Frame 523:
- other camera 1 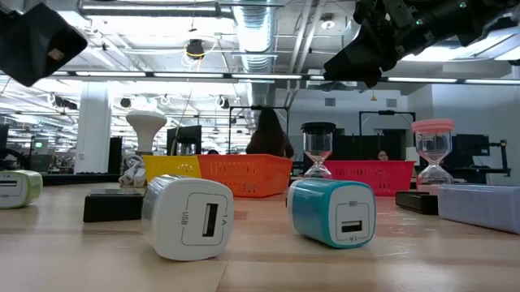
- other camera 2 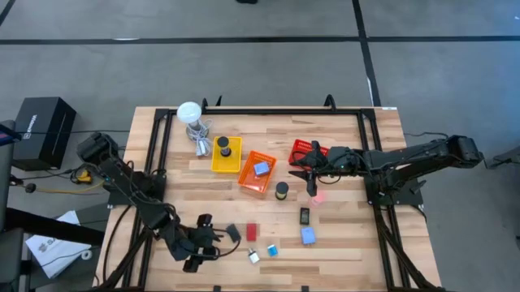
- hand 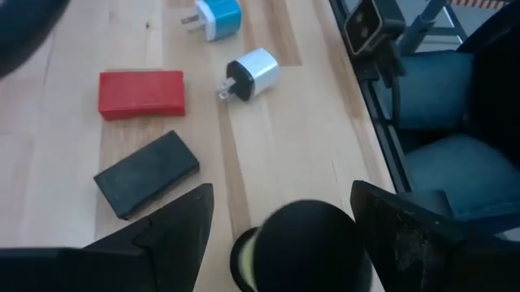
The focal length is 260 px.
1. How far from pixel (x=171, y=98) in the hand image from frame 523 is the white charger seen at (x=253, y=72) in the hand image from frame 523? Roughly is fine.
The distance is about 7 cm.
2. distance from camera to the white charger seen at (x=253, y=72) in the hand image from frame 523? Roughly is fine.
About 21 cm from the camera.
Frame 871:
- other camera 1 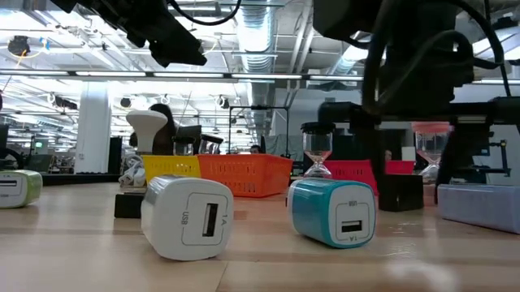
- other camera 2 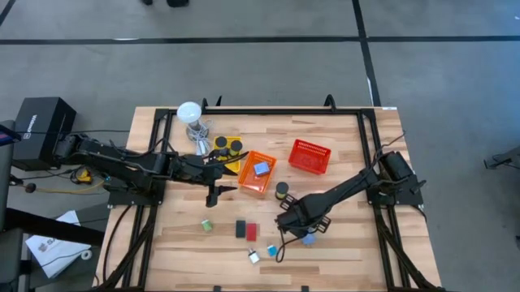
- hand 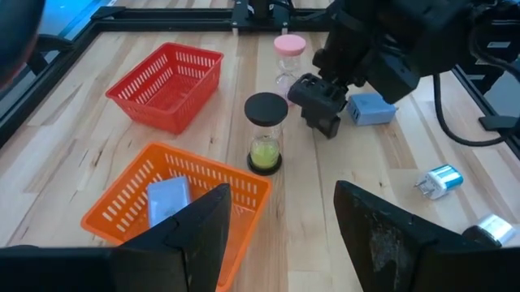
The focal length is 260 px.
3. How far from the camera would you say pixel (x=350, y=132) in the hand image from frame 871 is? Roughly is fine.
Estimated at 39 cm.
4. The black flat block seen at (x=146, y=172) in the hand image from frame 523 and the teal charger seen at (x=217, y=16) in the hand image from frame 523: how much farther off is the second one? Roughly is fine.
The teal charger seen at (x=217, y=16) in the hand image from frame 523 is 5 cm farther back.
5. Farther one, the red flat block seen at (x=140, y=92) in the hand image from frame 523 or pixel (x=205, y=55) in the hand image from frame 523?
That would be pixel (x=205, y=55) in the hand image from frame 523.
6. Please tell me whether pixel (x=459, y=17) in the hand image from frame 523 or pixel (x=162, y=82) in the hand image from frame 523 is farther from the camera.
Pixel (x=459, y=17) in the hand image from frame 523 is further away.
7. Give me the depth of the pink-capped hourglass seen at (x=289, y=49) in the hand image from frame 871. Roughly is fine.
Roughly 35 cm.
